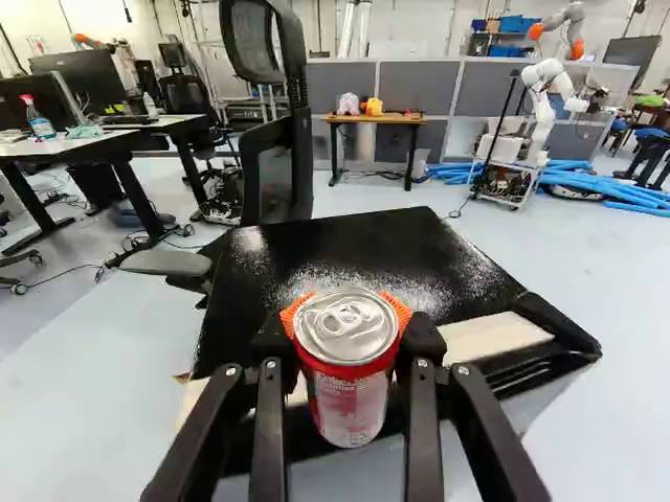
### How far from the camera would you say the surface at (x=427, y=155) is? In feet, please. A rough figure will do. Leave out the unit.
10

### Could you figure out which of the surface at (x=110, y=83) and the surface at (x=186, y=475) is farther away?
surface at (x=110, y=83)

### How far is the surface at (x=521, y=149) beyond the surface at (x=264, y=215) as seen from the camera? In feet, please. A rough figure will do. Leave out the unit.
6

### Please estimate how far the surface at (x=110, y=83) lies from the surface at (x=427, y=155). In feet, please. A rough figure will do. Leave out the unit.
9

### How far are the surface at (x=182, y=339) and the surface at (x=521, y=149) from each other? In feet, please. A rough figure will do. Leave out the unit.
10

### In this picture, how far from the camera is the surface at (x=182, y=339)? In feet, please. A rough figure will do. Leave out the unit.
4

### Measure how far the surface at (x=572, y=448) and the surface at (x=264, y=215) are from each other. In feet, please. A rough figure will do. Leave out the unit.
4

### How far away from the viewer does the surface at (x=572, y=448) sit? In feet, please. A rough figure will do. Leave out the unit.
3

